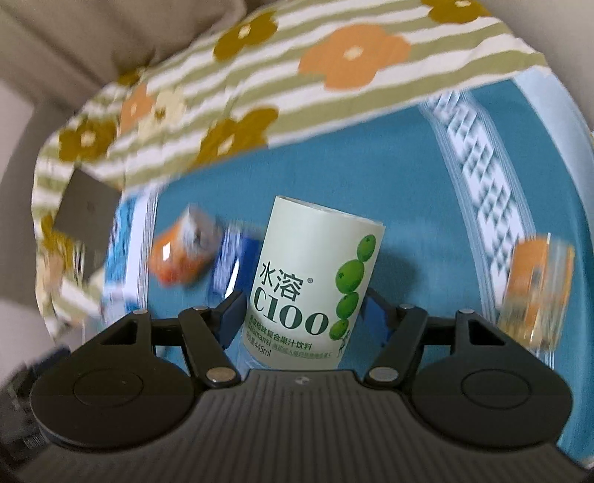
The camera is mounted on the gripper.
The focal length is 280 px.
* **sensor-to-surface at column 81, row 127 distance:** 36.8in
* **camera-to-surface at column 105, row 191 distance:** 29.5in
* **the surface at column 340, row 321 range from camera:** 4.5in
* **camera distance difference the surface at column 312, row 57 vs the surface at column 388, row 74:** 4.0in
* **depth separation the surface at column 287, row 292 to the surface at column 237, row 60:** 25.1in
